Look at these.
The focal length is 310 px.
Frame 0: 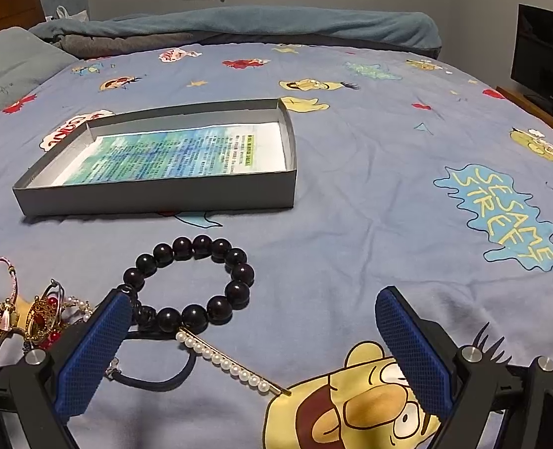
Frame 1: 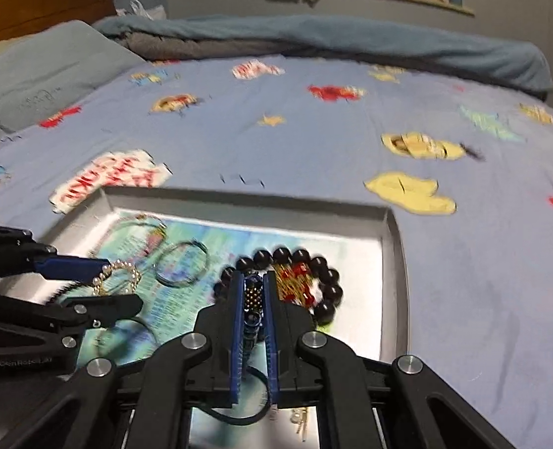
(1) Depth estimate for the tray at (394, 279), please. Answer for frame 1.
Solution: From where the picture was taken, the tray at (394, 279) is about 188 mm away.
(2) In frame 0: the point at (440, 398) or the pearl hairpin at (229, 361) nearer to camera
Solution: Comparing the point at (440, 398) and the pearl hairpin at (229, 361), the smaller distance from the camera belongs to the point at (440, 398).
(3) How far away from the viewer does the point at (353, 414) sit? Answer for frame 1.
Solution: Along the camera's viewing axis, the point at (353, 414) is 54 mm out.
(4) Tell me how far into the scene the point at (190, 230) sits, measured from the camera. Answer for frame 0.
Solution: The camera's distance to the point at (190, 230) comes out to 235 mm.
